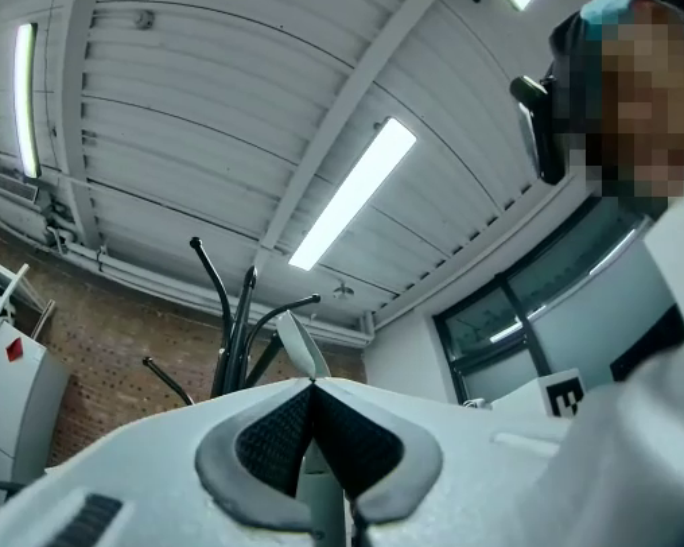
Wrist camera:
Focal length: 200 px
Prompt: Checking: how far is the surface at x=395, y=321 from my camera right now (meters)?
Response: approximately 2.721 m

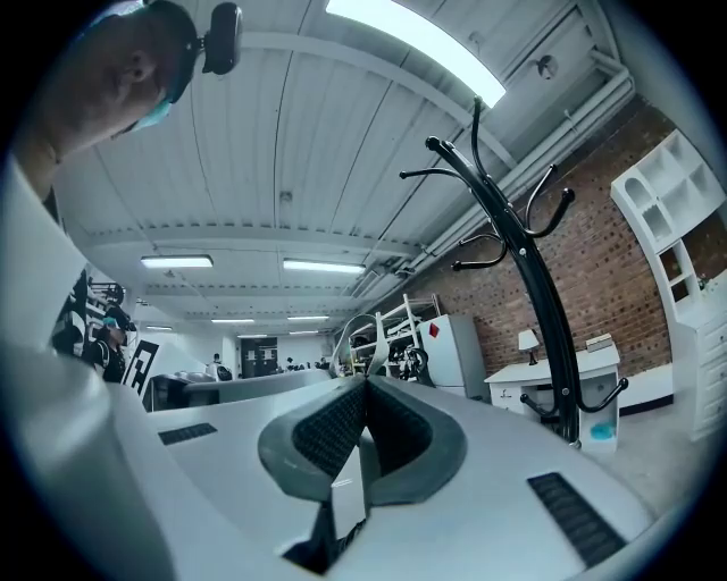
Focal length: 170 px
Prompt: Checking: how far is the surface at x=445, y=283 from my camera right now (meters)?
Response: approximately 2.615 m

